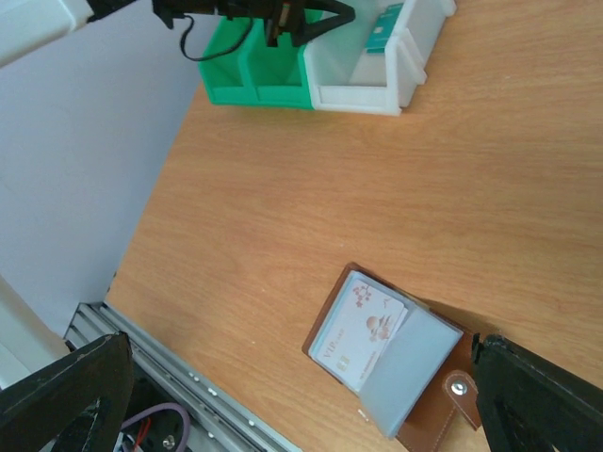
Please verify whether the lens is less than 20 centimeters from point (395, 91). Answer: no
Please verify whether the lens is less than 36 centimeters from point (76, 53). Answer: no
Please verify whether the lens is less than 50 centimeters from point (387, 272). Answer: yes
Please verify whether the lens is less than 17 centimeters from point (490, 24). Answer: no
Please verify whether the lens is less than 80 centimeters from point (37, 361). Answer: yes
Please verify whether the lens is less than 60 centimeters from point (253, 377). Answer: yes
